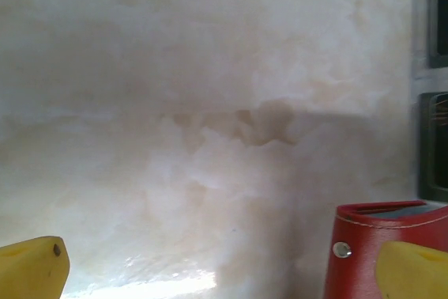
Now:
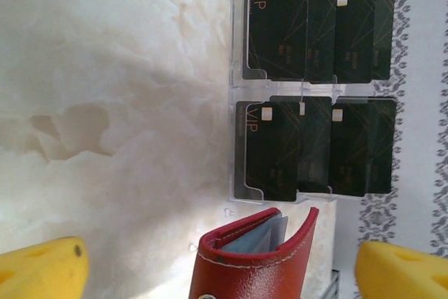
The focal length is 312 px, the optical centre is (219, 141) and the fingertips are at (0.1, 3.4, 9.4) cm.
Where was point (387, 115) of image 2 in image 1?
out of view
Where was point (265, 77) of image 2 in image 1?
out of view
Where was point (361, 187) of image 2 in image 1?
out of view
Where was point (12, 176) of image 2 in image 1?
[224, 156]
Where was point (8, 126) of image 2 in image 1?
[222, 118]
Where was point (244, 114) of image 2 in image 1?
[430, 106]
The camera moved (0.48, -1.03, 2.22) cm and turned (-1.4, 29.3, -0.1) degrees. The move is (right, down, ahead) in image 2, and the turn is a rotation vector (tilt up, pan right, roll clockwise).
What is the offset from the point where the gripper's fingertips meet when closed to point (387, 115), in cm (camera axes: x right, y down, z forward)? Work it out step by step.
Match in image 1: out of view, so can't triangulate
Depth ~ 28.2 cm
Right of the camera ~ 15.4 cm
Down from the camera ~ -2.3 cm
Offset = (right, down, depth) - fingertips = (15.4, -2.3, 28.2) - (0.1, 3.4, 9.4) = (15.3, -5.7, 18.8) cm
If I closed now, would that point be between the fingertips? no
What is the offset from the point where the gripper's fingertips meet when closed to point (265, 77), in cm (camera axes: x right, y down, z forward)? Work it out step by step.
Match in image 1: out of view, so can't triangulate
Depth ~ 26.4 cm
Right of the camera = (x - centre x) * depth / focal length = (265 - 219) * 26.4 / 312 = 3.9 cm
Down from the camera = (y - centre y) * depth / focal length = (77 - 141) * 26.4 / 312 = -5.4 cm
Offset = (right, down, depth) - fingertips = (3.9, -5.4, 26.4) - (0.1, 3.4, 9.4) = (3.8, -8.8, 17.0) cm
If I closed now, would that point be between the fingertips? no
